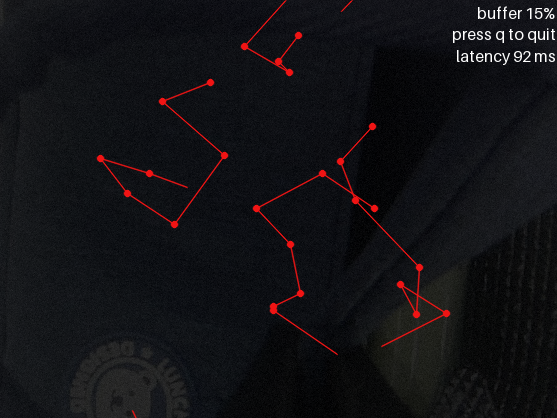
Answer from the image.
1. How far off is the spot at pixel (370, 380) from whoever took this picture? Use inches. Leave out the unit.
4
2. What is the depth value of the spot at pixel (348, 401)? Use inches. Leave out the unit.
3
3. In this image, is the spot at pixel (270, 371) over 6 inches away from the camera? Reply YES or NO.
NO.
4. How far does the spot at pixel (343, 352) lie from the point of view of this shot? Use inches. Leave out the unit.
4
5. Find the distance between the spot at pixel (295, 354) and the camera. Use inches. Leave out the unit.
4
